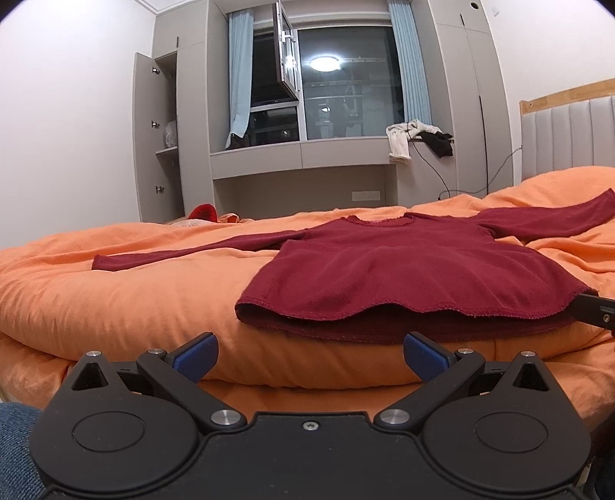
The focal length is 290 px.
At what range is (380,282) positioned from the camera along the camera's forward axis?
0.258 metres

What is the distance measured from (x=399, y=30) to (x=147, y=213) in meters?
2.725

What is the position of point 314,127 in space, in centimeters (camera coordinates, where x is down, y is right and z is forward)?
(-134.9, -0.6, 255.5)

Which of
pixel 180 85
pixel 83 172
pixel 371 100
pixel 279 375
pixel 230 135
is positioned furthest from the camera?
pixel 371 100

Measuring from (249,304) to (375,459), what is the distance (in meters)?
0.210

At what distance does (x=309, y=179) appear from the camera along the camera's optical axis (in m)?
2.419

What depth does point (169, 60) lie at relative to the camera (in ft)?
5.805

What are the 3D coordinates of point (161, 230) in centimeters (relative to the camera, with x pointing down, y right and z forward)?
(-10.3, -43.4, 72.7)

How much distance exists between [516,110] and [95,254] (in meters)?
2.521

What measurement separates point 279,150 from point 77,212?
4.681ft

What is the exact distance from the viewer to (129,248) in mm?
574

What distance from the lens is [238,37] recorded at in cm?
197.1

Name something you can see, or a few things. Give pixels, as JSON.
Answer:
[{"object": "plain orange quilt", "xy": [115, 292]}]

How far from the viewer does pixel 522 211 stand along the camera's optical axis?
0.543 metres

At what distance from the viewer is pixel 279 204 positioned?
8.205 feet

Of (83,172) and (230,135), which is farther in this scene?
(230,135)

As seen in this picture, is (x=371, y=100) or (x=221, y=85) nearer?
(x=221, y=85)

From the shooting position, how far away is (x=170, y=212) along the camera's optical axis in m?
2.219
